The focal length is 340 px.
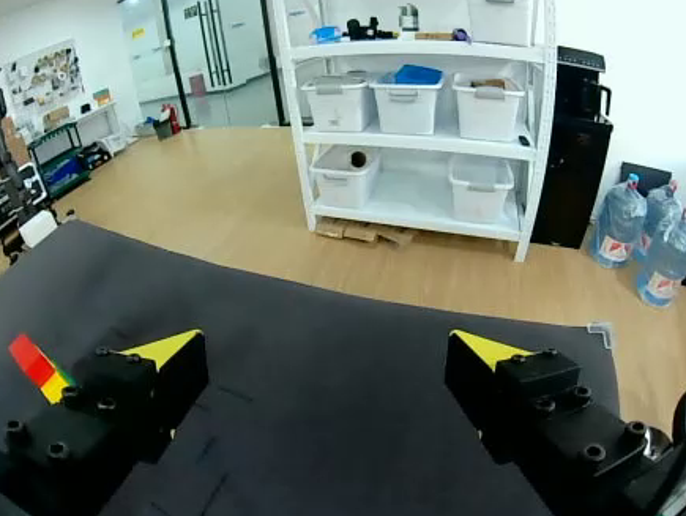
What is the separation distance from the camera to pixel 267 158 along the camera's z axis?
9.050 ft

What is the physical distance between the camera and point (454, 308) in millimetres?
1336

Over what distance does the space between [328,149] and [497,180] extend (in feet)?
3.03

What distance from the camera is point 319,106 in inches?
54.45

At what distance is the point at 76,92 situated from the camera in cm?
280.7

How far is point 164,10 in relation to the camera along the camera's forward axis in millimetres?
2874

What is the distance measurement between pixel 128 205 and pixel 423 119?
240.9 cm

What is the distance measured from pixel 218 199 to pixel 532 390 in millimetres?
2444

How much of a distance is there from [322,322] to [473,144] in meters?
1.14

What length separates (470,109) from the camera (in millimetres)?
1177

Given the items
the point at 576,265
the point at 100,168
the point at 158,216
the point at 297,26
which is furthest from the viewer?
the point at 100,168

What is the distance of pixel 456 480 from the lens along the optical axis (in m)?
0.24

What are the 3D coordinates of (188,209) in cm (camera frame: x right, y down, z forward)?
(-111.7, -33.2, 220.9)

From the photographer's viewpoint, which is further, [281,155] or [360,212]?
[281,155]

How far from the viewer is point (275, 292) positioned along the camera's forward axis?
449 mm

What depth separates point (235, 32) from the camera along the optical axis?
2.95 m

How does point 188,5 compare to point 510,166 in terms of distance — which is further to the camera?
point 188,5

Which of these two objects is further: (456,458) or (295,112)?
(295,112)

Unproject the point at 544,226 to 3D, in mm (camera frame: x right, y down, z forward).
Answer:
(1041, -134, 1490)

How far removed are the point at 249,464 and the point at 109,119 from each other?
495.1cm

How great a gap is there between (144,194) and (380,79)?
7.342 ft

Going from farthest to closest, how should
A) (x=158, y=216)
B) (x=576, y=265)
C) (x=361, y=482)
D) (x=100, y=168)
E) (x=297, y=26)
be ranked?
(x=100, y=168) > (x=297, y=26) > (x=158, y=216) > (x=576, y=265) > (x=361, y=482)

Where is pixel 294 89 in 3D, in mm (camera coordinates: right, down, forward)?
(-224, -766, 1371)
